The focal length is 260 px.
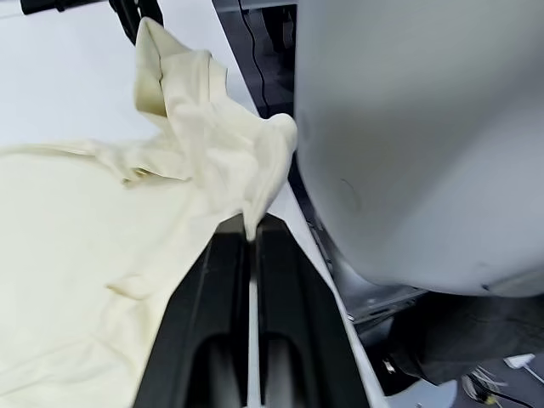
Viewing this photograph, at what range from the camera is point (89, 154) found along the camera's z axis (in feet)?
0.966

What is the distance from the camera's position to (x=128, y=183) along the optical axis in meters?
0.264

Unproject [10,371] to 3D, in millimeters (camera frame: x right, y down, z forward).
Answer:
(-198, 117, 187)

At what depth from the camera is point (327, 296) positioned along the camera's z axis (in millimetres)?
61

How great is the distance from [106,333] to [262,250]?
196mm

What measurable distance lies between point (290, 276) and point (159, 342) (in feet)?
0.109

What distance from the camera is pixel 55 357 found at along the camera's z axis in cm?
19.4

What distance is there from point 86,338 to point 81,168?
7.28 inches

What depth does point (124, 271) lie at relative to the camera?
0.734ft

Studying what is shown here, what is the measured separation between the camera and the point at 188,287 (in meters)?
0.062

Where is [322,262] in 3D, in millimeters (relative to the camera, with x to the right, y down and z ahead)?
(48, 44, 251)

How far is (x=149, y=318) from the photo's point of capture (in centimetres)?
19.0

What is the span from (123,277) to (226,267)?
193 mm

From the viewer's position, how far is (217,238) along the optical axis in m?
0.073

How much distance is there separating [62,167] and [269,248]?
1.070 ft

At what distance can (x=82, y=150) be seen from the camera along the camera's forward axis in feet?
0.967

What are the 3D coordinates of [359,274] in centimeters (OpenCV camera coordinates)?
(8.0, 5.3, 24.0)

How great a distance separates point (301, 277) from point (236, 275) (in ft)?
0.052
